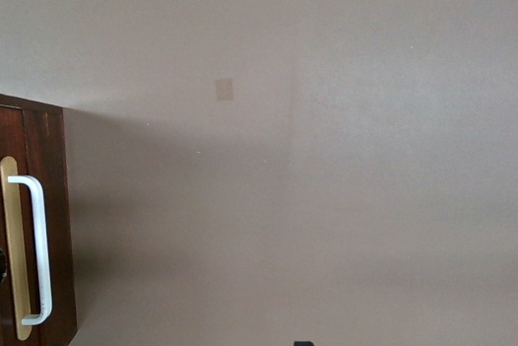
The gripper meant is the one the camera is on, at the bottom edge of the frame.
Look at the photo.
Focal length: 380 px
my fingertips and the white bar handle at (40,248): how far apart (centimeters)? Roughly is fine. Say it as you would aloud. Thirty-one centimetres
